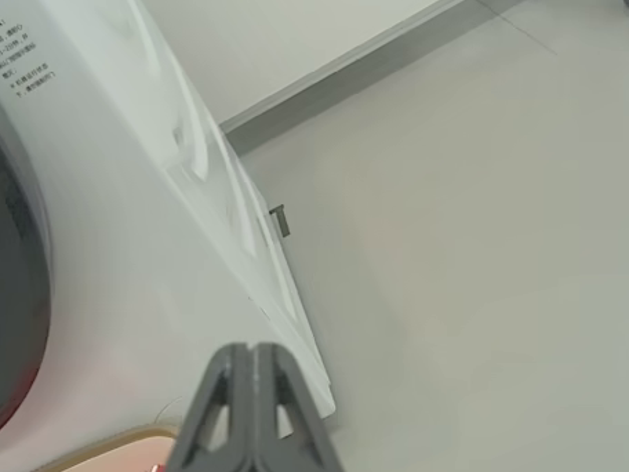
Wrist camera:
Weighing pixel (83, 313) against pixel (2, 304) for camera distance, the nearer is pixel (2, 304).
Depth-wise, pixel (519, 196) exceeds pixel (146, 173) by 34 cm.
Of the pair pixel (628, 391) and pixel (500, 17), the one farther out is pixel (500, 17).
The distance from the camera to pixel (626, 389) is 56 cm.
